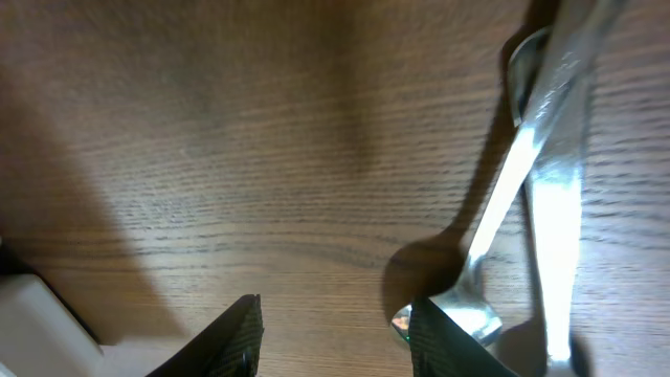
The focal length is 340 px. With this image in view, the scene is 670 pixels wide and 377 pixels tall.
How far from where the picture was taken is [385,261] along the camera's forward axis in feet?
0.453

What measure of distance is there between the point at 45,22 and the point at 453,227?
159 millimetres

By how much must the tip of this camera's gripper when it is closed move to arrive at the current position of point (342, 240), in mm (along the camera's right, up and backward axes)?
(5, 13, -42)

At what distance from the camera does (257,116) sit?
0.382ft

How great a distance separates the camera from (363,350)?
173 mm

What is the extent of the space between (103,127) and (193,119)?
1.66 inches

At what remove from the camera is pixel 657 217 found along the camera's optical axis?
105 millimetres

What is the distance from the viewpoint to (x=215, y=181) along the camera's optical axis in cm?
13.5

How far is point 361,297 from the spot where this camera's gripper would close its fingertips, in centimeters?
6.2

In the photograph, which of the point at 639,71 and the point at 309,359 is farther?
the point at 309,359

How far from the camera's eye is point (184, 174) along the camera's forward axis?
0.448 ft

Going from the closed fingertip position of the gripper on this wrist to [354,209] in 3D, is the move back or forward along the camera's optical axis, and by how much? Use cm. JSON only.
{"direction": "forward", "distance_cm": 3.3}

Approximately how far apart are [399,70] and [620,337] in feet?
0.454

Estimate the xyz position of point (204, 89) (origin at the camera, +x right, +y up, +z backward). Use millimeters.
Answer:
(-43, 33, -115)

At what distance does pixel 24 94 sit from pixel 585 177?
8.10 inches

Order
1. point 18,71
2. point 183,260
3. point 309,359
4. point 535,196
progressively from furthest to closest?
point 309,359 > point 183,260 > point 18,71 > point 535,196

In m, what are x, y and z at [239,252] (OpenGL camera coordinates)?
(-0.042, -0.030, -0.155)

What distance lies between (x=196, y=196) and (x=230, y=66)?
5.9cm

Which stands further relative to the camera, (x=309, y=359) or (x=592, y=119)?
(x=309, y=359)

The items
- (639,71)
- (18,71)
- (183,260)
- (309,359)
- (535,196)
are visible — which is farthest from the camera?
(309,359)

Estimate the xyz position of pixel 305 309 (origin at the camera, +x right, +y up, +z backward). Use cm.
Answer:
(-1.3, -6.0, -16.6)

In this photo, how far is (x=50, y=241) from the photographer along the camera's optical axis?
0.182 metres

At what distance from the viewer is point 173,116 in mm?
123

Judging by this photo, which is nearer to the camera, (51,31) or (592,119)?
(592,119)

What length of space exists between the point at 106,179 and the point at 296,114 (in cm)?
9.7

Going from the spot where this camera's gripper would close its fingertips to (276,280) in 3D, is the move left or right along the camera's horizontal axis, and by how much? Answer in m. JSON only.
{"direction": "left", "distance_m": 0.026}

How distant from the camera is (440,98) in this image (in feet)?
0.329
